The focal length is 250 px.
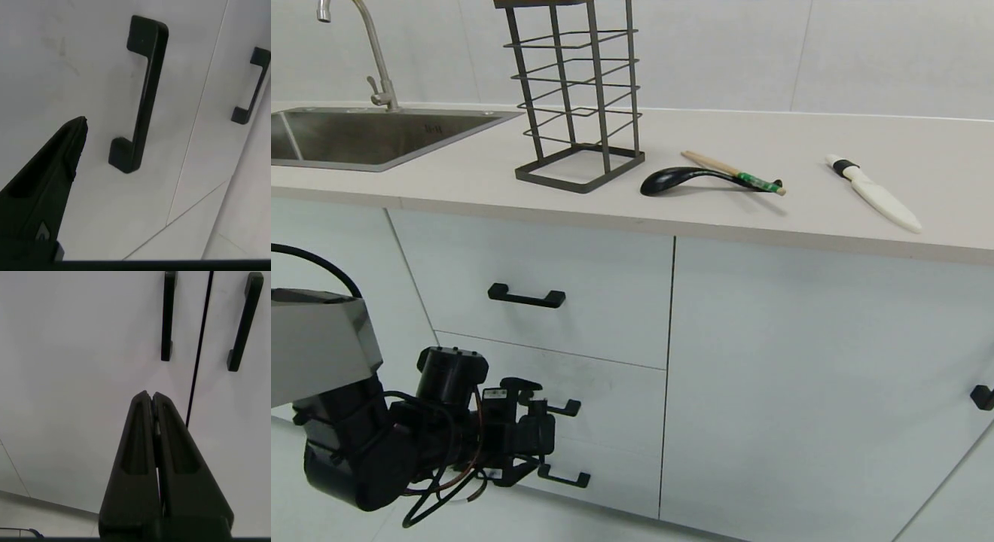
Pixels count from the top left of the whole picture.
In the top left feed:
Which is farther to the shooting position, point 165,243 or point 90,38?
point 165,243

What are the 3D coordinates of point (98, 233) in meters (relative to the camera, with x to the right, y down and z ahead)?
(-0.030, 0.081, 0.210)

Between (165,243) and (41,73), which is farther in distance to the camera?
(165,243)

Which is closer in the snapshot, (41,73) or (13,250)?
(13,250)

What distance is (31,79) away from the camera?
0.120 m

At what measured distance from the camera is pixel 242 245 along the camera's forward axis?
0.551 m

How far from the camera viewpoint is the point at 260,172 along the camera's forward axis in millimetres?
491

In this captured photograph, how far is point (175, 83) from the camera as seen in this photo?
20.7cm

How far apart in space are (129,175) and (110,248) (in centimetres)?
7.8

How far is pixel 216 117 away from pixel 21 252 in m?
0.277

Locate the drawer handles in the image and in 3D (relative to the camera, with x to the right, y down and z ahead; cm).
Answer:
(148, 95), at (0.9, -2.4, 15.5)

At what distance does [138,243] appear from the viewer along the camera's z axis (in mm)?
274

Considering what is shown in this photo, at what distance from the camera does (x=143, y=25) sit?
0.460 ft

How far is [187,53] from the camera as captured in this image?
205 millimetres

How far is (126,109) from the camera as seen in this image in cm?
16.9

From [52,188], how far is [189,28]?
0.543ft

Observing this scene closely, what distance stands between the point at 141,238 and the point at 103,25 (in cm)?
22.5

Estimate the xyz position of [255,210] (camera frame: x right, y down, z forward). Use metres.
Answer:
(0.262, 0.164, 0.513)
